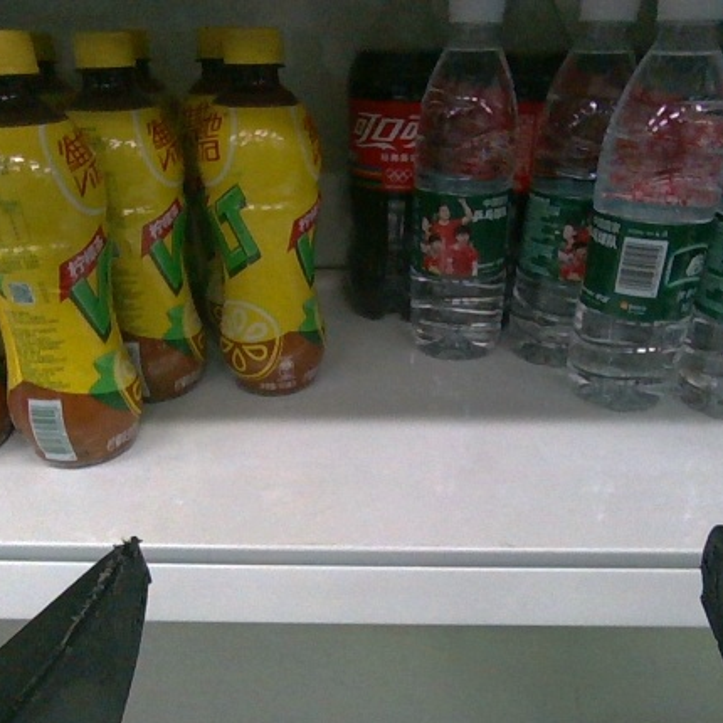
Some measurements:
Would the gripper have to move left or right to meet the yellow tea bottles? Reply in plain English. Answer: Left, as far as I can tell.
Given the gripper's current pointing direction, how far ahead of the fingertips is the yellow tea bottles? Reply in plain English. Answer: It's 21.7 centimeters.
